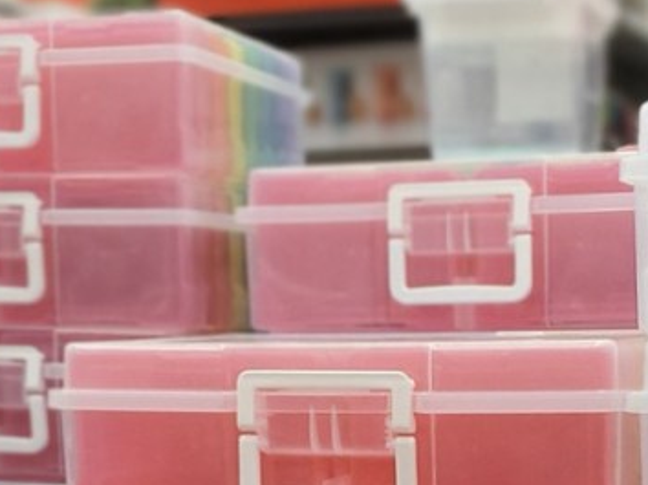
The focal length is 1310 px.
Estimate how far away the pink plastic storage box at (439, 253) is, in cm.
93.3
